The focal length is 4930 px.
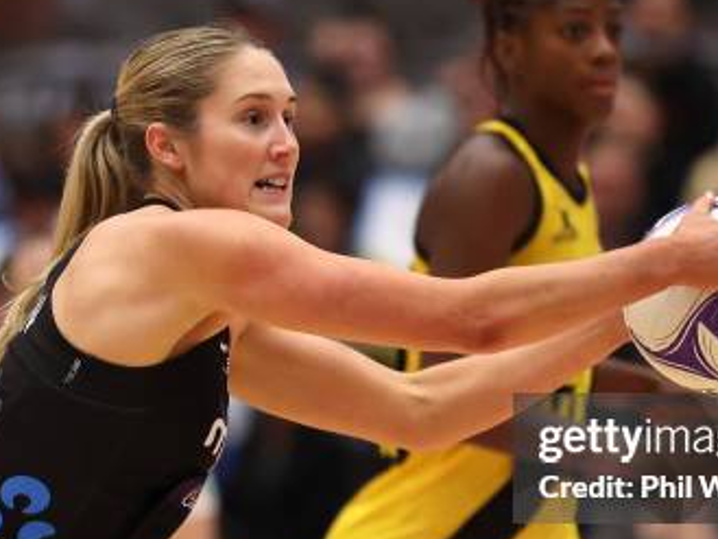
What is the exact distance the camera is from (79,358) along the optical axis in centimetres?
800

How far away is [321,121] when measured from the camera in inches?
834

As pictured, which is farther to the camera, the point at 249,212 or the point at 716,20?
the point at 716,20

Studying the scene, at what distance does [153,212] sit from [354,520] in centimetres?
245

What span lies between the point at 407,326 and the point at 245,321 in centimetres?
110

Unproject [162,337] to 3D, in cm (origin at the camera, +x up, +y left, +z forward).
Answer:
(-11, 32, 799)

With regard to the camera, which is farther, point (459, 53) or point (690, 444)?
point (459, 53)

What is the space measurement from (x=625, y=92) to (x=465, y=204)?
948 cm

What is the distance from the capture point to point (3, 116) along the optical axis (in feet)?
82.9

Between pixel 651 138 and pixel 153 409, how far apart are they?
11.3 meters

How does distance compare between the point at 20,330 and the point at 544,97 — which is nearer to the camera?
the point at 20,330

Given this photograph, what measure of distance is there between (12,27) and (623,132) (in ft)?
33.5

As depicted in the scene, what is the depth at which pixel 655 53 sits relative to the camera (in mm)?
19906

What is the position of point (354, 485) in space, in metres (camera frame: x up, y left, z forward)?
(-0.84, 0.02, 19.04)

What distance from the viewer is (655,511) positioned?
8.34 metres

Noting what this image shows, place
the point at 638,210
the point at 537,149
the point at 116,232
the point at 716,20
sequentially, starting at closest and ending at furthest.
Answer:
the point at 116,232 → the point at 537,149 → the point at 638,210 → the point at 716,20

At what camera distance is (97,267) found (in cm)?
804

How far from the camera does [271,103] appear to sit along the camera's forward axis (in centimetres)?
838

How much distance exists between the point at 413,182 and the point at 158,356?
1248cm

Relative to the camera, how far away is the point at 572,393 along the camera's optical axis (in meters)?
9.21

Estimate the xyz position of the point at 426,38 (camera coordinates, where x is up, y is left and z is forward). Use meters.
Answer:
(1.18, -0.34, 25.06)

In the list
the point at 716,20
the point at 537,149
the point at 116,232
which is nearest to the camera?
the point at 116,232

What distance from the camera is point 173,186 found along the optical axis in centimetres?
843
